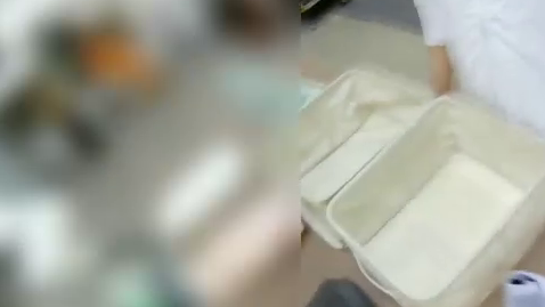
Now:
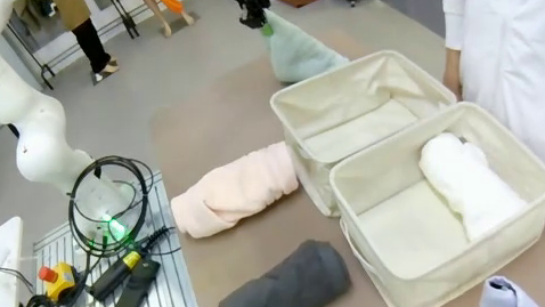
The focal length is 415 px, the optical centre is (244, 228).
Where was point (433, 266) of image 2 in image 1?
[451, 277]
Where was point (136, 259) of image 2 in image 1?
out of view
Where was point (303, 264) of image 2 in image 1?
[326, 306]
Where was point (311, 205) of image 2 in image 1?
[323, 243]
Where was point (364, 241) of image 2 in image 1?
[377, 270]
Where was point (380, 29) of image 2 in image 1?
[349, 40]
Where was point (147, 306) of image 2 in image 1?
out of view
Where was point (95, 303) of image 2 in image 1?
out of view
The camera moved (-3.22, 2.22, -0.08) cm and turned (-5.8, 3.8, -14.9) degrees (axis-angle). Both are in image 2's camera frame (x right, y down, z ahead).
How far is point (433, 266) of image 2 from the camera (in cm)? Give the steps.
Same point in image 1: (451, 277)
Lens distortion: too large to triangulate
Depth by eye: about 45.8 cm
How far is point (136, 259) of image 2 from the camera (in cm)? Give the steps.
Same point in image 1: out of view, so can't triangulate
Depth by eye: about 99.3 cm
